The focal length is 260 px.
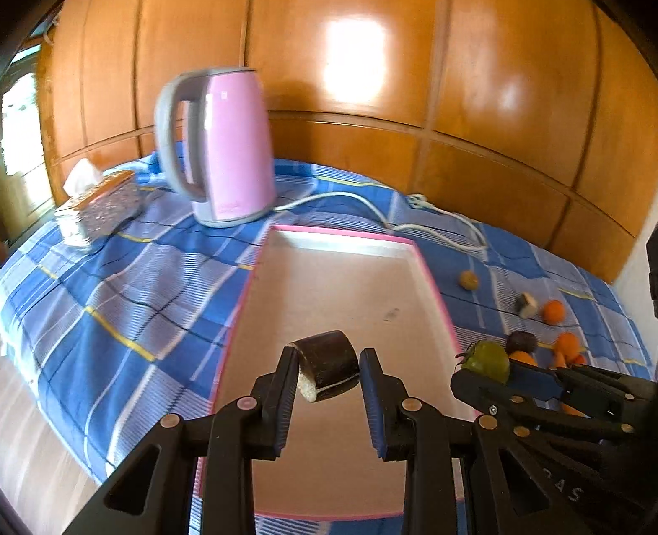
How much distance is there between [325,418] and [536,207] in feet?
1.963

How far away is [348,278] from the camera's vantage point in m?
0.294

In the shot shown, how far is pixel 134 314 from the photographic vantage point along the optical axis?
0.217 metres

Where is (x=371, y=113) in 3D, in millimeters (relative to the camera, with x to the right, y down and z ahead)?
(81, -299, 431)

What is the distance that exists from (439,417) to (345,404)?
4.88 inches

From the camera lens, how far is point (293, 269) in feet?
0.975

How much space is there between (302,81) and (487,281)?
0.489 m

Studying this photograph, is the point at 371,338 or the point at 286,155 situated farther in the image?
the point at 286,155

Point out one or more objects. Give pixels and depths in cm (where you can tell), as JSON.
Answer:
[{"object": "dark cut chunk", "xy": [327, 365], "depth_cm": 11.4}, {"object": "tissue box", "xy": [97, 206]}, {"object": "pink-rimmed tray", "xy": [430, 283], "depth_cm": 26.4}, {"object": "pink kettle", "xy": [223, 147], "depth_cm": 29.9}, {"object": "wooden wall", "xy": [413, 78], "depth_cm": 36.9}, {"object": "blue checked cloth", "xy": [120, 296], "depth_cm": 23.5}]

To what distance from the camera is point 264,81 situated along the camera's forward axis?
42.3 cm

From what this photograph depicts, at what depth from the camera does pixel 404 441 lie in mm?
63

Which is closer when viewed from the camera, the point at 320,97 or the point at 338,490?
the point at 338,490

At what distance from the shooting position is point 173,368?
178 mm

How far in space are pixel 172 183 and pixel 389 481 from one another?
1.250 feet

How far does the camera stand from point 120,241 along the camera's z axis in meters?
0.341

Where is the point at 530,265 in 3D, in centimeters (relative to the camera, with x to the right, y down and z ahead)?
(37.1, -1.2, 36.8)

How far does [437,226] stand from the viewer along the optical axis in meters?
0.413

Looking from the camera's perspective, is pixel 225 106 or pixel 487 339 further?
pixel 225 106
